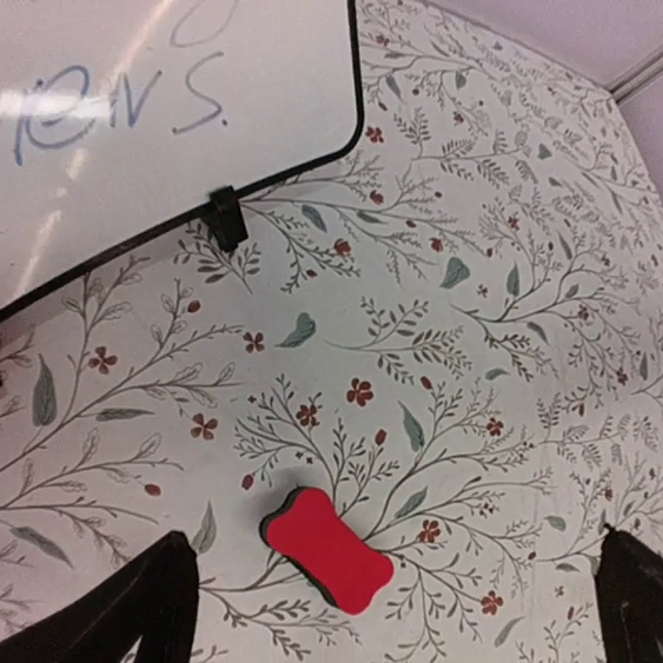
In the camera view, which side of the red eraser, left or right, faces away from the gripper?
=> left
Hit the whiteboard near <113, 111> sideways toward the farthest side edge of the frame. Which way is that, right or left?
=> right
